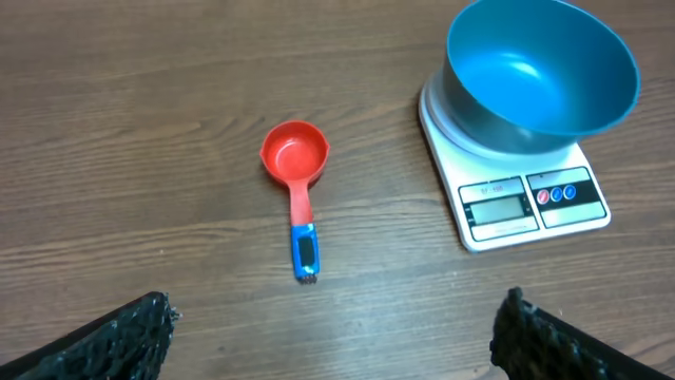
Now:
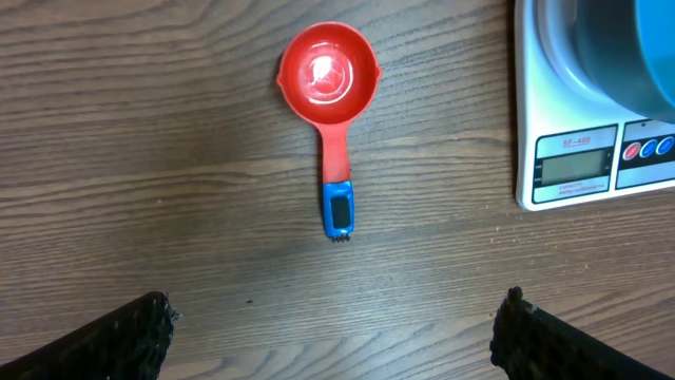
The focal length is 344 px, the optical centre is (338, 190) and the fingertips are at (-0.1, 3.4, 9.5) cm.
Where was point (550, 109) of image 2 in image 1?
[460, 167]
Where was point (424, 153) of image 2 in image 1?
[375, 211]
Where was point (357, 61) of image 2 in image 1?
[312, 142]
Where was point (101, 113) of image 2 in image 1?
[139, 190]
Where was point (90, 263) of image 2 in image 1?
[87, 306]
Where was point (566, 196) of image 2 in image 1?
[504, 235]
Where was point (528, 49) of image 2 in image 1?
[433, 134]
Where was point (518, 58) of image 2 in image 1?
[429, 142]
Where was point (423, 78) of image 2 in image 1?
[366, 162]
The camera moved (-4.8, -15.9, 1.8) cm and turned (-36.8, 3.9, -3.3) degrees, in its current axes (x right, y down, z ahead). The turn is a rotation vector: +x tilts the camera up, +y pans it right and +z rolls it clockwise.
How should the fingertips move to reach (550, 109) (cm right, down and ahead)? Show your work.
Same point in image 1: (460, 167)
Lens distortion: small
Corrected for the turn = (460, 167) rotated by (36.8, -3.9, 3.3) degrees = (475, -90)
Shift in y = -90 - 109 = -199 px
Pixels from centre = -90 - 190 = -280 px
Depth = (focal length * move down - pixels from centre * move ahead) / shift = (344 * (-15.9) - (-280) * 1.8) / (-199) = (-5469.6 - (-504)) / (-199) = -4965.6 / (-199) = 25.0 cm
Right of the camera = (x - centre x) * depth / focal length = (550 - 338) * 25.0 / 344 = 15.4 cm
Down from the camera = (y - centre y) * depth / focal length = (109 - 190) * 25.0 / 344 = -5.9 cm
From the fingertips = (right, down, depth) - fingertips = (15.4, -5.9, 25.0) - (-0.1, 3.4, 9.5) = (15.5, -9.3, 15.5) cm
Would closing now pinch that exact spot? no
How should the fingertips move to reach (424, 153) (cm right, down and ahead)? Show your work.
Same point in image 1: (375, 211)
Lens distortion: small
Corrected for the turn = (375, 211) rotated by (36.8, -3.9, 3.3) degrees = (361, -33)
Shift in y = -33 - 153 = -186 px
Pixels from centre = -33 - 190 = -223 px
Depth = (focal length * move down - pixels from centre * move ahead) / shift = (344 * (-15.9) - (-223) * 1.8) / (-186) = (-5469.6 - (-401.4)) / (-186) = -5068.2 / (-186) = 27.2 cm
Right of the camera = (x - centre x) * depth / focal length = (424 - 338) * 27.2 / 344 = 6.8 cm
Down from the camera = (y - centre y) * depth / focal length = (153 - 190) * 27.2 / 344 = -2.9 cm
From the fingertips = (right, down, depth) - fingertips = (6.8, -2.9, 27.2) - (-0.1, 3.4, 9.5) = (6.9, -6.3, 17.7) cm
Would closing now pinch that exact spot? no
